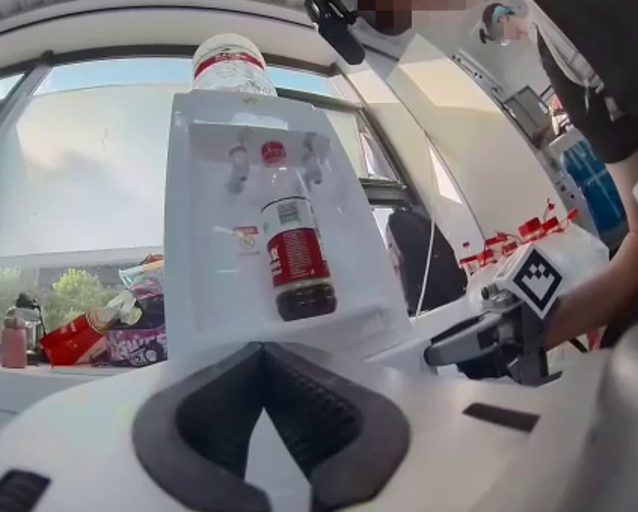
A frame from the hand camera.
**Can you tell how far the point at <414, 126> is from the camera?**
roughly 1322 mm

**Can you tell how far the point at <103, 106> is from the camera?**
roughly 754 mm

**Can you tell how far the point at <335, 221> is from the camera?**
roughly 335 mm

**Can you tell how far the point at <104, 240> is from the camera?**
roughly 630 mm

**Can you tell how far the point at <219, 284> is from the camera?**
roughly 227 mm

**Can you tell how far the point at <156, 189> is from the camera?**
roughly 786 mm

